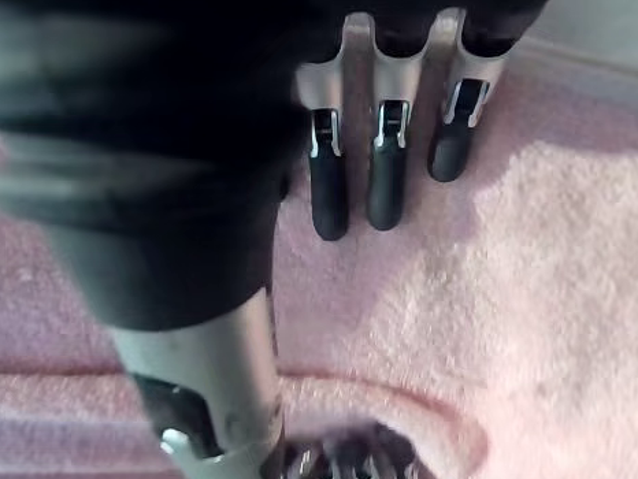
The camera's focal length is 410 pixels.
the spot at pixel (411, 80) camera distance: 11.4 centimetres.
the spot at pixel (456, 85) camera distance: 11.3 centimetres.
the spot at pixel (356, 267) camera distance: 16.0 centimetres.
